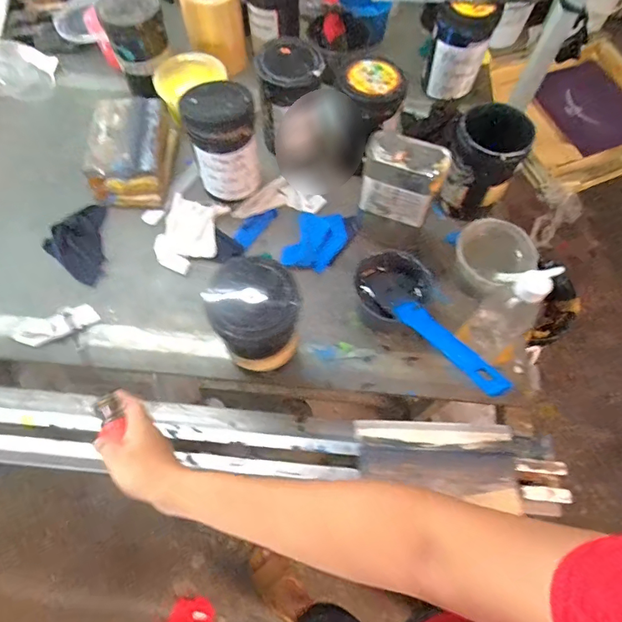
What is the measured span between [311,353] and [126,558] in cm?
100.0

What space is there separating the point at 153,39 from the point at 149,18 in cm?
3.6

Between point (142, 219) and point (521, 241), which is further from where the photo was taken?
point (142, 219)

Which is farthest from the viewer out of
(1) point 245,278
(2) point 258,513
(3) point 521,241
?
(3) point 521,241

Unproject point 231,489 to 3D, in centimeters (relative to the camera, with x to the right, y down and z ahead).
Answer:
(-7.2, 16.2, 39.2)

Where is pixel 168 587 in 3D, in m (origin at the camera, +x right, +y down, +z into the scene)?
(-0.395, 0.765, 1.198)

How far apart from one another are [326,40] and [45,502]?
53.37 inches

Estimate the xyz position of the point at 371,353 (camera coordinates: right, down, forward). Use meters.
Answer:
(0.089, 0.063, 0.637)

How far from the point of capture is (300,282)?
676mm

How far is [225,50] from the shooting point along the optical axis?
0.815 metres

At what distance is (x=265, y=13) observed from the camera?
0.778 metres

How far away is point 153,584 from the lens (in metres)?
1.201

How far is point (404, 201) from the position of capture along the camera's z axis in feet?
2.054

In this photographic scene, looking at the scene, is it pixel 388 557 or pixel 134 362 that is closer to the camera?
pixel 388 557

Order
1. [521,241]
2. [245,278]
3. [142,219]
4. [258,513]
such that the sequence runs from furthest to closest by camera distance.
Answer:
[142,219]
[521,241]
[245,278]
[258,513]

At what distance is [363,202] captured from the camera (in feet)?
2.150

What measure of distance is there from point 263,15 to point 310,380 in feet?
2.159

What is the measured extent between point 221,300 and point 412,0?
0.827 metres

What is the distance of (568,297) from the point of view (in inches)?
45.77

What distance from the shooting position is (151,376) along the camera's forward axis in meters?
0.628

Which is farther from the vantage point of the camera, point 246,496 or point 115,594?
point 115,594

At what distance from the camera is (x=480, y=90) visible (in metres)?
0.863

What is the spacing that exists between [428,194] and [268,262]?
24.8cm
